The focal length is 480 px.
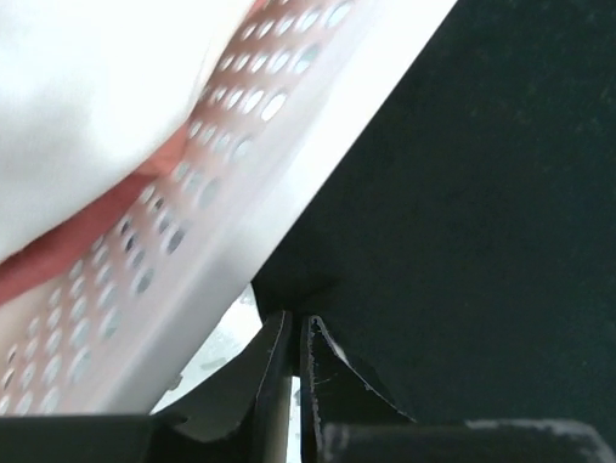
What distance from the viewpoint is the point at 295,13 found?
11.5 centimetres

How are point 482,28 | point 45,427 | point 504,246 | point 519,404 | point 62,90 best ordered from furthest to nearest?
point 519,404 > point 504,246 > point 482,28 > point 62,90 > point 45,427

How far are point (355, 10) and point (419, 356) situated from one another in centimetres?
16.1

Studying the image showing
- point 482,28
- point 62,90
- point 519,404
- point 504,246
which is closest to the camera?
point 62,90

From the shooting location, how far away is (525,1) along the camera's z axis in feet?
0.590

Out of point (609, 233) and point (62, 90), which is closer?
point (62, 90)

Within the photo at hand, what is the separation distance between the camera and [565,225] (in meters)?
0.215

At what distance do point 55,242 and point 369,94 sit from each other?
3.65 inches

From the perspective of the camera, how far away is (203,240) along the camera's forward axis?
8.9 cm

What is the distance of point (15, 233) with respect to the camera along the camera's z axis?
0.099m

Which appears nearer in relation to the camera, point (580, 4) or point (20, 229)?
point (20, 229)

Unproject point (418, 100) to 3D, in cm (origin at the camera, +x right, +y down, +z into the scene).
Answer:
(4.2, -4.9, 17.8)

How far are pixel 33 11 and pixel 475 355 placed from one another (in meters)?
0.211

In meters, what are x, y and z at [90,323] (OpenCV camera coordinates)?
(-0.049, 0.021, 0.108)

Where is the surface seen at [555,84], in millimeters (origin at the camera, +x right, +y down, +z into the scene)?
(103, -61, 193)

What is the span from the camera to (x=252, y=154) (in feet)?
0.307

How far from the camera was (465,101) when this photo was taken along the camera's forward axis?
0.184 meters

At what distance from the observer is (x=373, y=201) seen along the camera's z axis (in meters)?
0.184

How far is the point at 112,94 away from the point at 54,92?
0.011 m

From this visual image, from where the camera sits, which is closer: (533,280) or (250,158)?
(250,158)

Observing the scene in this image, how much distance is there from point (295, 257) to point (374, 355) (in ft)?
0.198

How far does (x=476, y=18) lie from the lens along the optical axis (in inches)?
6.93
